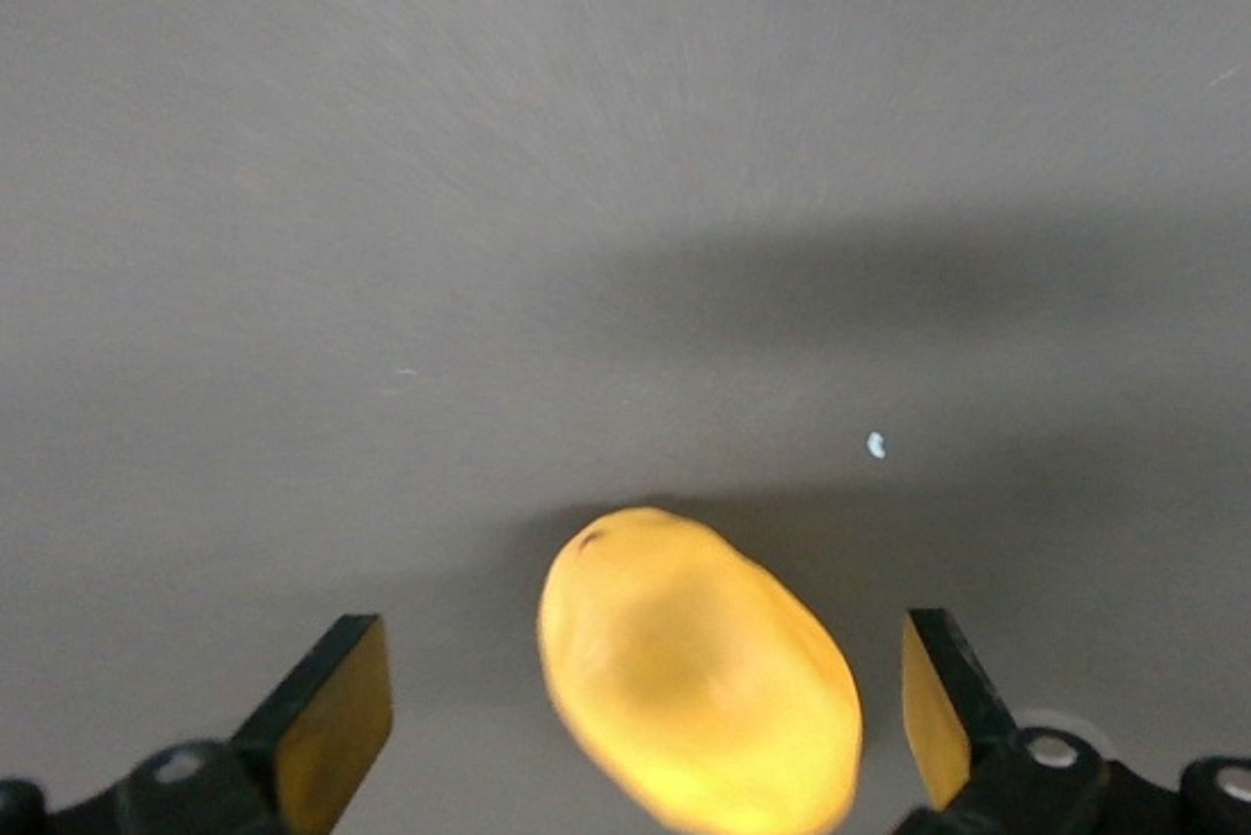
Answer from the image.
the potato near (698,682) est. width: 0.06 m
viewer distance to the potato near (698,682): 0.19 m
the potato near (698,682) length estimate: 0.09 m
